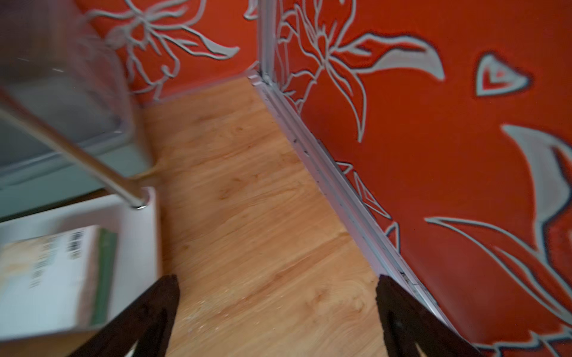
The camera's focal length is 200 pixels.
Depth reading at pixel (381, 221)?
Its depth is about 0.407 meters.

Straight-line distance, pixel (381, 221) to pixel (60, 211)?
My estimate is 0.538 meters.

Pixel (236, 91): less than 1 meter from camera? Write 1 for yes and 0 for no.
1

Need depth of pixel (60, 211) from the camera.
0.286 meters, roughly.

